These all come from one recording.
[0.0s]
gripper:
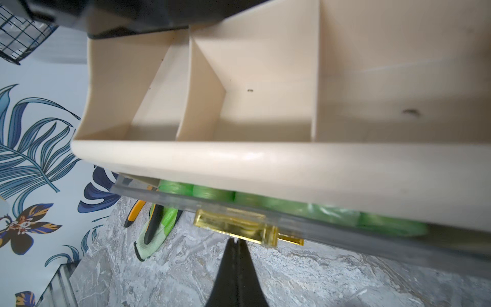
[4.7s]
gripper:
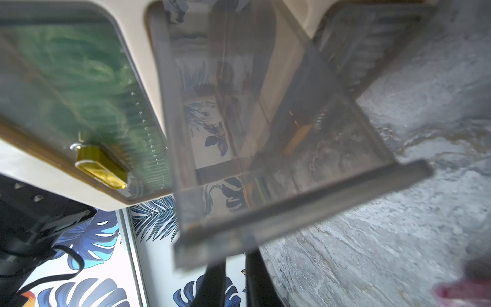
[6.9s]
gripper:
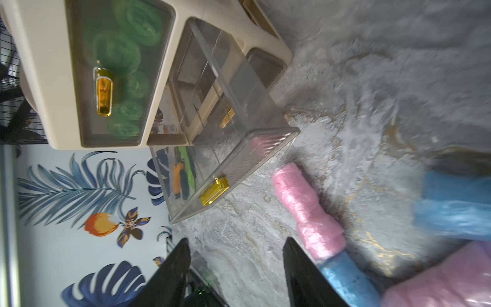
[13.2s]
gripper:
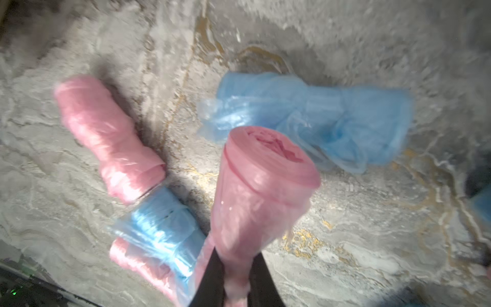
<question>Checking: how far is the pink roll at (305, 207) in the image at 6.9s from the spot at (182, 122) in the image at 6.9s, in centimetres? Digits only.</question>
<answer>23.8</answer>
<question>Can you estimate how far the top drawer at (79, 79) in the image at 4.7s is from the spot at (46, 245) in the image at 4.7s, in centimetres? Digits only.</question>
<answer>28.6</answer>
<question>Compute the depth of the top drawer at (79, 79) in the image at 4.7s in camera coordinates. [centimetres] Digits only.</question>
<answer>7.4</answer>
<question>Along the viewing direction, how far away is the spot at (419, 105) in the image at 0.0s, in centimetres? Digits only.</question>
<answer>6.0</answer>
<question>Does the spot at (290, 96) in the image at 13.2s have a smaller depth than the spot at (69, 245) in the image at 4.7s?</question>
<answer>yes</answer>
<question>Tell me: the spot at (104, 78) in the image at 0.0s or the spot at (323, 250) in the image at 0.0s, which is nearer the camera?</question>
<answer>spot at (104, 78) in the image at 0.0s</answer>
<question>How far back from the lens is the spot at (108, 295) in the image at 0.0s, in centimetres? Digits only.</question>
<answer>34.9</answer>
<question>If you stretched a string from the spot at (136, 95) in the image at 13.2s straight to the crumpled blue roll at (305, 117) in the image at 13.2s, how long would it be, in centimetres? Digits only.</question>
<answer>14.3</answer>
